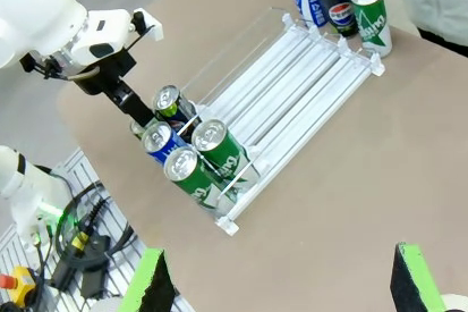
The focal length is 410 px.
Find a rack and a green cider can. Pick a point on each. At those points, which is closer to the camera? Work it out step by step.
Rack: pixel (279, 83), depth ≈ 74.7 cm
Green cider can: pixel (369, 3), depth ≈ 61.7 cm
Compare the depths: 61.7 < 74.7
Closer to the camera: green cider can
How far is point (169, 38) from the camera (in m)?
0.957
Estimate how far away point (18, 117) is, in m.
2.788
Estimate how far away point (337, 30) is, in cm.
78.3
